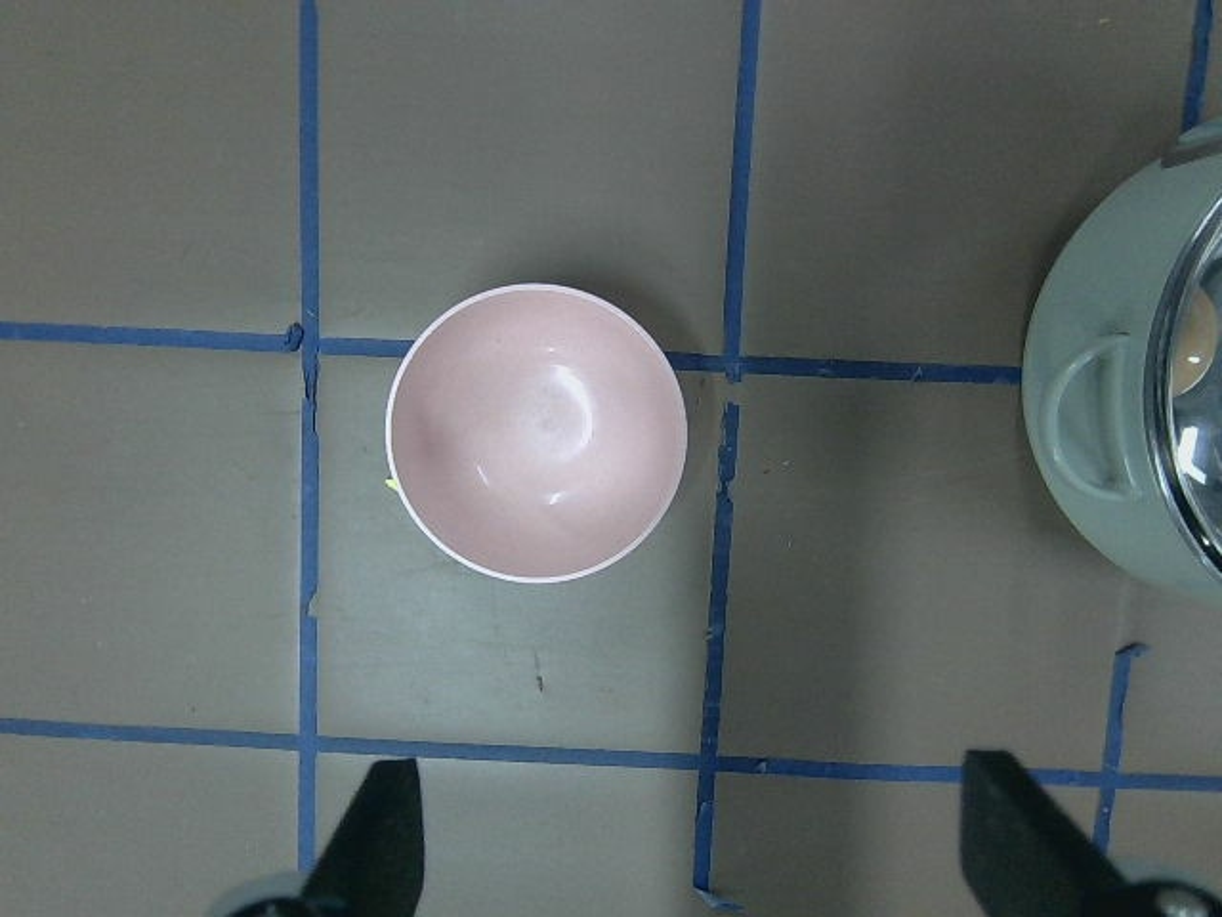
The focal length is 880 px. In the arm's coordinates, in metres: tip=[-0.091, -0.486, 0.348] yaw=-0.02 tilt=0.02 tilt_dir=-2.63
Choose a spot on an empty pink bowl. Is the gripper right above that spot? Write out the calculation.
Empty pink bowl: at (539, 432)
Spot straight below the gripper: (650, 508)
Gap right in the picture ~ -0.062 m
Gap up in the picture ~ 0.035 m
Picture right, in the arm's axes = (cos(yaw), sin(yaw)) = (cos(-0.02), sin(-0.02)) = (1.000, -0.020)
Picture up, in the arm's axes = (-sin(yaw), cos(yaw)) = (0.020, 1.000)
Move = gap right * picture right + gap up * picture up = -0.062 * (1.000, -0.020) + 0.035 * (0.020, 1.000) = (-0.061, 0.036) m
Target = tip + move = (-0.091, -0.486) + (-0.061, 0.036) = (-0.152, -0.450) m
Length of the move = sqrt((-0.061)**2 + 0.036**2) = 0.071 m
Lined up (within 0.02 m)? 0.071 >= 0.02, so no
